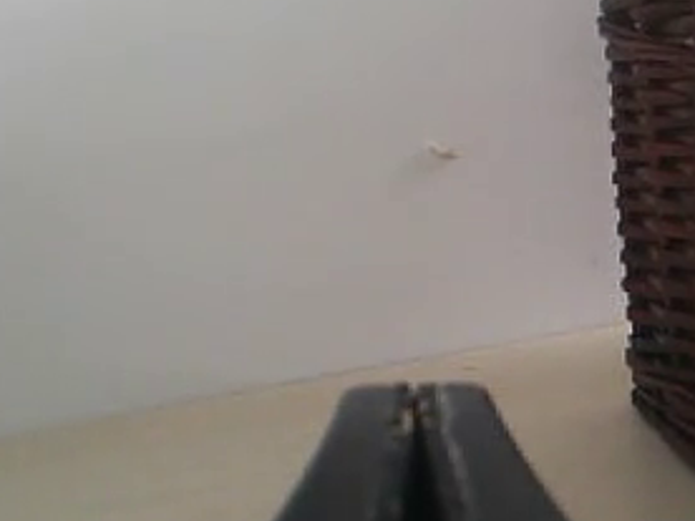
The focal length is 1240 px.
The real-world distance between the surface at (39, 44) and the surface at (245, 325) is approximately 194 millimeters.
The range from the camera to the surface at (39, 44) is 648 millimeters.
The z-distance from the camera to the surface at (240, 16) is 658 millimeters.
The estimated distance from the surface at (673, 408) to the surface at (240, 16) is 301 millimeters.
